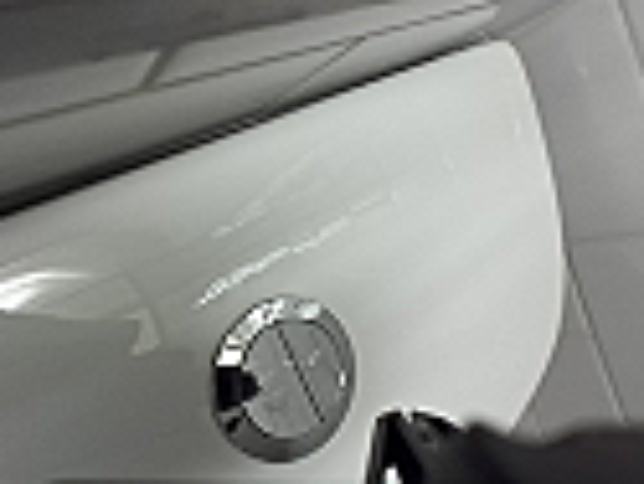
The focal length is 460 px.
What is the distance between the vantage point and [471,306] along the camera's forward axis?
0.246 meters

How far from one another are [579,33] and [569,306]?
0.203 m

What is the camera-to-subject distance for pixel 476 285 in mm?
250

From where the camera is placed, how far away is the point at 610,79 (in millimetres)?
293

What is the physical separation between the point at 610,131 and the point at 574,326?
160mm

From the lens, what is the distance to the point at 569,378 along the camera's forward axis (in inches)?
15.69

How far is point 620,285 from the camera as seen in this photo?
33.7 cm

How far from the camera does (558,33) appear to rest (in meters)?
0.301

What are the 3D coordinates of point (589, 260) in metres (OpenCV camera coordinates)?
(0.200, 0.014, 0.345)

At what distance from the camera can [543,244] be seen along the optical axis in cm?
29.0

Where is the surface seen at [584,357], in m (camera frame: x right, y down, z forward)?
(0.218, 0.096, 0.380)

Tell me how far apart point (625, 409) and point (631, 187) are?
0.189 m

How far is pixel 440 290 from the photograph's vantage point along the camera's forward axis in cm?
23.7

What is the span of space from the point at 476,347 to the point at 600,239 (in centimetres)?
15.9
